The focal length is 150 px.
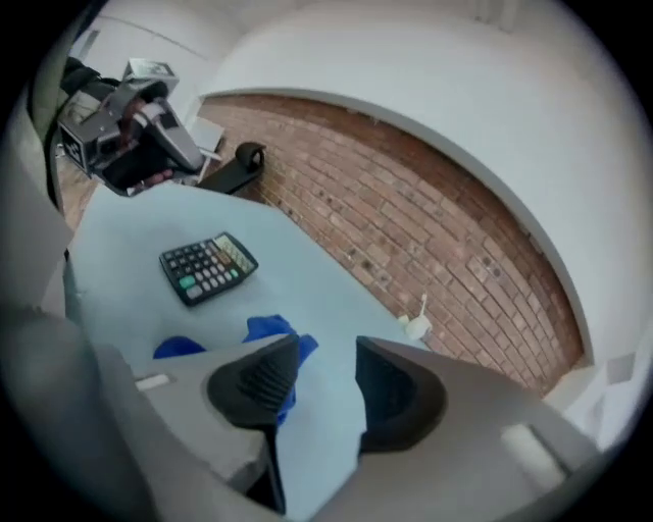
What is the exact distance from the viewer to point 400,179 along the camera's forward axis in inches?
23.50

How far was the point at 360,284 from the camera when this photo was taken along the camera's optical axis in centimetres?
69.4

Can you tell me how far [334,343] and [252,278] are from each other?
0.223 metres

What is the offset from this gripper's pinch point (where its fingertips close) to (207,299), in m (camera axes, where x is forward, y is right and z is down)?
(0.099, -0.181, 0.006)

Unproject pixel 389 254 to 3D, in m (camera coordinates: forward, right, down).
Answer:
(0.645, 0.272, -0.032)

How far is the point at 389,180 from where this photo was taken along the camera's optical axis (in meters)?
0.617

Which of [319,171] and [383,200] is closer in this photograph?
[383,200]

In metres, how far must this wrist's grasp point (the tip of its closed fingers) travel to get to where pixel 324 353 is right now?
0.205

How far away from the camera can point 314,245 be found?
748mm

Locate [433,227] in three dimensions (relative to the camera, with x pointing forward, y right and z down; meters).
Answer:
(0.560, 0.441, -0.141)

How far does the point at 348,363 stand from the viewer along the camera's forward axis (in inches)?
11.04

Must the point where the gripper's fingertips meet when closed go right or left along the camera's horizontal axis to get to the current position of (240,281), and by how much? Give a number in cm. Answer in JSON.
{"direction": "left", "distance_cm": 14.9}

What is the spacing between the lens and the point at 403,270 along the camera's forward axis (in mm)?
624

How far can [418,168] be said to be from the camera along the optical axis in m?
0.556

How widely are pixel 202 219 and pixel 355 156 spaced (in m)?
0.706

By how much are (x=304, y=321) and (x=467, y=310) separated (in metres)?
0.688

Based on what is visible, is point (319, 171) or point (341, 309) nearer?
point (341, 309)

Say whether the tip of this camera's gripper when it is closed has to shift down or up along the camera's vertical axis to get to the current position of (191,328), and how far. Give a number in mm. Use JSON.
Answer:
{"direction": "down", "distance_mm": 36}

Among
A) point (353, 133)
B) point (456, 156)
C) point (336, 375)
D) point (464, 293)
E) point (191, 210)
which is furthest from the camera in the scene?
point (353, 133)

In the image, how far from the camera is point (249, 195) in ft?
3.277

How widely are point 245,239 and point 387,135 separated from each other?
776 millimetres

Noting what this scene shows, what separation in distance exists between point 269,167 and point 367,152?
2.105ft

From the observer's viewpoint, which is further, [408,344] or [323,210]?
[323,210]

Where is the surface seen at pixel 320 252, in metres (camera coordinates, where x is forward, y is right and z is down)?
(0.718, -0.028, -0.044)

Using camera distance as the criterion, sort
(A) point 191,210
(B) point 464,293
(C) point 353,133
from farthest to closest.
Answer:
(C) point 353,133, (B) point 464,293, (A) point 191,210

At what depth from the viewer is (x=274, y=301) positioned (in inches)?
11.98

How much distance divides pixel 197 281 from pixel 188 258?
0.053 m
